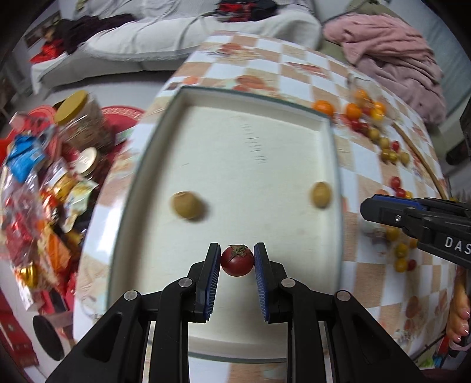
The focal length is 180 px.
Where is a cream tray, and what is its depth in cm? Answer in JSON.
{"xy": [250, 97], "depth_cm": 21.3}
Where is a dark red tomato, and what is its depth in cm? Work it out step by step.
Position in the image: (237, 260)
Opposite edges: (237, 244), (237, 277)
Span in pixels = 277 - 244 = 33 px
Physical span ~ 2.2 cm
Depth = focal length * physical span / span in pixels = 180 * 2.2 / 33 = 12.0 cm
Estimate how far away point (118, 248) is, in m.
0.13
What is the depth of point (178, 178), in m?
0.19
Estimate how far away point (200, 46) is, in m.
0.31
